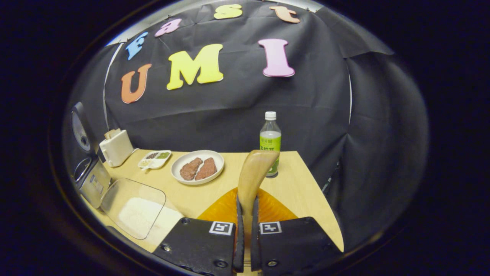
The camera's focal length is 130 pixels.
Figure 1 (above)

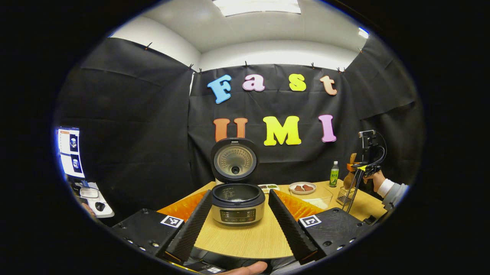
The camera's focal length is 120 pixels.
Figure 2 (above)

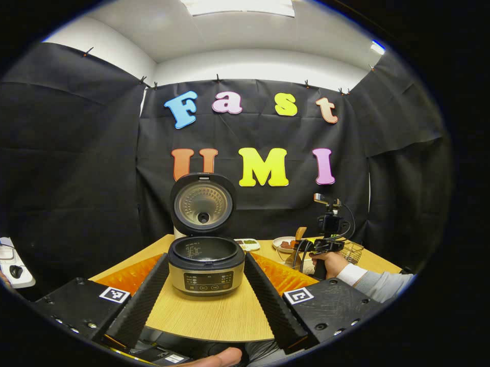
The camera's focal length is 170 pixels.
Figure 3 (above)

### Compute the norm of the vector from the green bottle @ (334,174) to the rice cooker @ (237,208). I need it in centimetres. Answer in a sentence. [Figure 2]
Between the green bottle @ (334,174) and the rice cooker @ (237,208), the distance is 72.5cm.

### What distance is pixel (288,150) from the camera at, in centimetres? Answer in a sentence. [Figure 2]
The camera is separated from pixel (288,150) by 105.6cm.

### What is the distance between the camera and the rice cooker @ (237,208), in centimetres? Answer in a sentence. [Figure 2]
Looking through the camera, the rice cooker @ (237,208) is about 34.5cm away.

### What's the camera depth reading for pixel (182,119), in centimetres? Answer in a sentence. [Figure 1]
The camera's distance to pixel (182,119) comes out to 64.2cm.

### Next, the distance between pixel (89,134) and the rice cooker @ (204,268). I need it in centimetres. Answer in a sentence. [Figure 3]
The vector from pixel (89,134) to the rice cooker @ (204,268) has a length of 101.5cm.

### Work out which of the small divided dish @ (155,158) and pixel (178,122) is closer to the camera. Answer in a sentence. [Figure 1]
Measured from the camera, the closer of the small divided dish @ (155,158) and pixel (178,122) is the small divided dish @ (155,158).

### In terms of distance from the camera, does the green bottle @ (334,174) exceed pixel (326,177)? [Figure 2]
no

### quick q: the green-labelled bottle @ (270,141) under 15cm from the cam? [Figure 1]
no

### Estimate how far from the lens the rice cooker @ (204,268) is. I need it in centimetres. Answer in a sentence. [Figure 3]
The distance between the lens and the rice cooker @ (204,268) is 33.6cm.

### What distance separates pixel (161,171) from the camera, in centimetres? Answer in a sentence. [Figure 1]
The distance from the camera to pixel (161,171) is 39.0cm.

